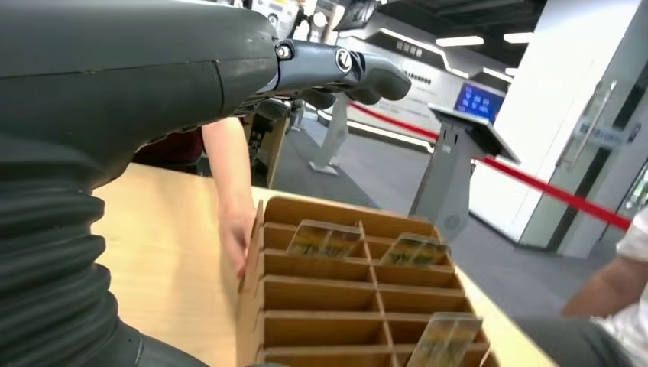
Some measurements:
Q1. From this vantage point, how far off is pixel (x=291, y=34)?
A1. 2.06 m

